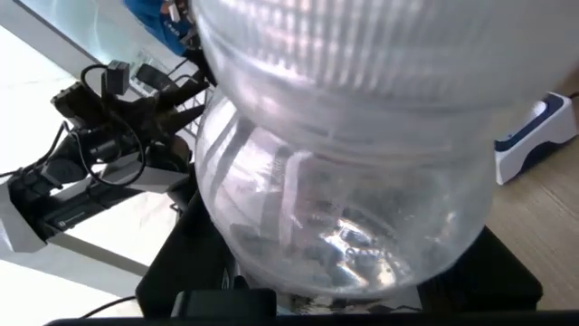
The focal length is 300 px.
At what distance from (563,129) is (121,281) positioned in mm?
2066

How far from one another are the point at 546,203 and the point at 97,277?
2.031 metres

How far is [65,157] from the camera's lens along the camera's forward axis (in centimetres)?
46.3

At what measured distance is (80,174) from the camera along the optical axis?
1.561 feet

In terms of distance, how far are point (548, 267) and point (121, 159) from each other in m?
0.600

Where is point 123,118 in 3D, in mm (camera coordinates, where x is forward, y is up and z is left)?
(453, 68, 255)

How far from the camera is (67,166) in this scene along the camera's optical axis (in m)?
0.466

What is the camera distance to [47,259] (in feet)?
4.964

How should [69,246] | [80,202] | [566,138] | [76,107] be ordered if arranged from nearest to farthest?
[566,138] < [76,107] < [80,202] < [69,246]

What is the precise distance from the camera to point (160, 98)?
48.9 cm

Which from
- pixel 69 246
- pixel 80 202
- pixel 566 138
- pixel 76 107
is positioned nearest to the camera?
pixel 566 138

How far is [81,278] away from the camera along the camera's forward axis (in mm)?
1647

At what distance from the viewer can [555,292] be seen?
0.310 m

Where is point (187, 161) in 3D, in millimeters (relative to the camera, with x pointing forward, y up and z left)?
(532, 1, 182)

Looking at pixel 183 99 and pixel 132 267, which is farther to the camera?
pixel 132 267

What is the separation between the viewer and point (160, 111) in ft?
1.547

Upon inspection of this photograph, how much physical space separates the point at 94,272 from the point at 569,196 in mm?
2033

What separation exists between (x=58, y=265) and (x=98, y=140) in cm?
157.1

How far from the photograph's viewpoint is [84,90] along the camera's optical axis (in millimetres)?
431

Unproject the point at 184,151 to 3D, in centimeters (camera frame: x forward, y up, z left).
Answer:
(52.8, 1.9, 18.7)

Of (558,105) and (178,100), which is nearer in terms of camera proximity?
(558,105)

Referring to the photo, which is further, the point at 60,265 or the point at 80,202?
the point at 60,265

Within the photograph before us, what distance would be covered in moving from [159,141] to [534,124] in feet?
1.728
